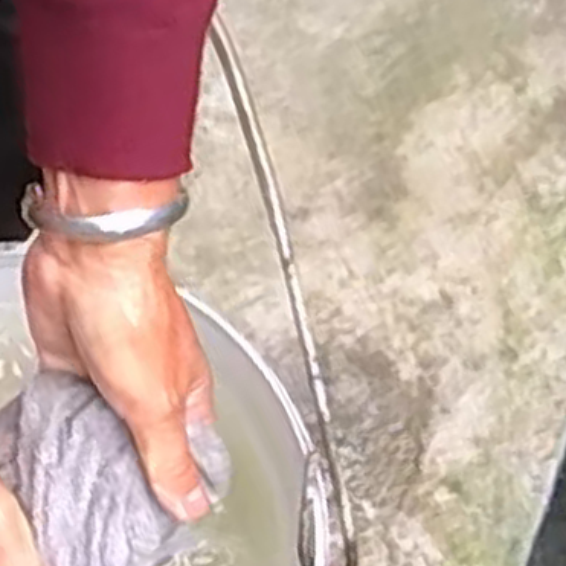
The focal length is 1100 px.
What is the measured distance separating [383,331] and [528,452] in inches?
6.46

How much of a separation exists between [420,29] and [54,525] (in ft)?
2.64

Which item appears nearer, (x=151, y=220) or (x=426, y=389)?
(x=151, y=220)

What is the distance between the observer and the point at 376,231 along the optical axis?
3.376 ft

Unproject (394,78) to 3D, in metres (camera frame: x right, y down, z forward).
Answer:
(0.107, -0.198, 1.096)

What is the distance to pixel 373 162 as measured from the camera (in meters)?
1.05

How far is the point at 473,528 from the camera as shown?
0.94 metres

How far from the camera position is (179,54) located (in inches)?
14.44

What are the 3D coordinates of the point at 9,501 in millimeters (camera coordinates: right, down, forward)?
(-111, 89, 436)

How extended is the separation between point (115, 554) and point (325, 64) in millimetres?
723

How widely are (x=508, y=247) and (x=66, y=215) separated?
28.23 inches

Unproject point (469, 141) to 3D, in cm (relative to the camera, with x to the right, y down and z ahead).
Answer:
(17.7, -13.5, 107.8)

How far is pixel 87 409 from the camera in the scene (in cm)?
42.3

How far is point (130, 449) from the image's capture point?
16.75 inches

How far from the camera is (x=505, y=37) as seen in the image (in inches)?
44.59

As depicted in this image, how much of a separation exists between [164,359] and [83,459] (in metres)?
0.06

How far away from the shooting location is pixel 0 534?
0.43 meters

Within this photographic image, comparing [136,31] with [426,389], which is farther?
[426,389]

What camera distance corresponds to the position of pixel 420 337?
100.0 centimetres

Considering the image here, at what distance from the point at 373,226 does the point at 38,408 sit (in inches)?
25.08
